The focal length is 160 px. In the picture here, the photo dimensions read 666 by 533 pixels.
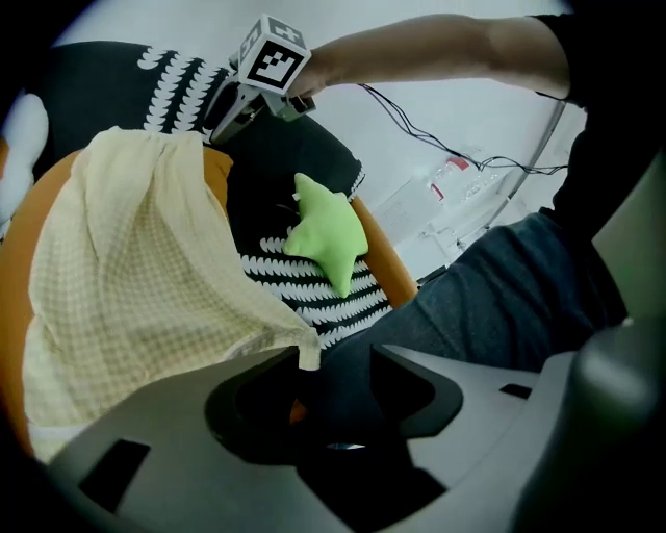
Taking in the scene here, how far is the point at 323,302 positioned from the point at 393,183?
0.820 metres

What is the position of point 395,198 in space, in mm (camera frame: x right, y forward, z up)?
(392, 888, 430)

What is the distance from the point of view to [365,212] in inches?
25.51

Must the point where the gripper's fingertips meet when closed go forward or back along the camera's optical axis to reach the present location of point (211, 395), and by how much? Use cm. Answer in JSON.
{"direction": "back", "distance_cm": 7.6}

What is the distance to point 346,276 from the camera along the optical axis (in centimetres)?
43.9

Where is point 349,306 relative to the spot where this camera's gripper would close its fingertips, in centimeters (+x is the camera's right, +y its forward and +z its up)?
(4.0, 33.0, -5.8)

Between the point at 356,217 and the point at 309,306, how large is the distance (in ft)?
1.056

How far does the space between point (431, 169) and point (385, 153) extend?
38.9 centimetres

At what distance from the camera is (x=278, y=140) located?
342 millimetres

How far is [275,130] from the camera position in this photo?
31.9 cm

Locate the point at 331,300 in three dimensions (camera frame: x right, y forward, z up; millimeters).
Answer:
(-3, 410, -86)

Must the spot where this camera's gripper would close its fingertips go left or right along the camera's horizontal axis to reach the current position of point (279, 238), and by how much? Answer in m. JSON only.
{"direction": "left", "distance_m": 0.150}

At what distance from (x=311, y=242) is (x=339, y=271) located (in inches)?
4.53

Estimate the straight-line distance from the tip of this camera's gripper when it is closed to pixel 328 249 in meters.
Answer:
0.315

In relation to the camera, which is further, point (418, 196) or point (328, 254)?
point (418, 196)

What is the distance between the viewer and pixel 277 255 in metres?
0.374

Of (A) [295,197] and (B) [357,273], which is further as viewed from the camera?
(B) [357,273]

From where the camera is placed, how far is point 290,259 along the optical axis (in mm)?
396

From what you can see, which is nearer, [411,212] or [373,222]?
[373,222]

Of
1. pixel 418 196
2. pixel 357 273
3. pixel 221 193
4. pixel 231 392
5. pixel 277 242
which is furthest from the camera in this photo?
pixel 418 196

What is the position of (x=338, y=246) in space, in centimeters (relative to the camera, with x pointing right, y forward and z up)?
(1.7, 41.5, 5.8)

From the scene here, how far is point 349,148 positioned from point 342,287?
1.754 feet

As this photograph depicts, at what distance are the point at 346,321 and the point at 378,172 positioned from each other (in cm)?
71.5

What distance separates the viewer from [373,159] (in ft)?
2.040

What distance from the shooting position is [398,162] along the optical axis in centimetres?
68.9

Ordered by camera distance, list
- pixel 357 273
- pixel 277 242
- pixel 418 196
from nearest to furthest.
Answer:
pixel 277 242, pixel 357 273, pixel 418 196

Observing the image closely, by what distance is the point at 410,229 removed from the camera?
91.8cm
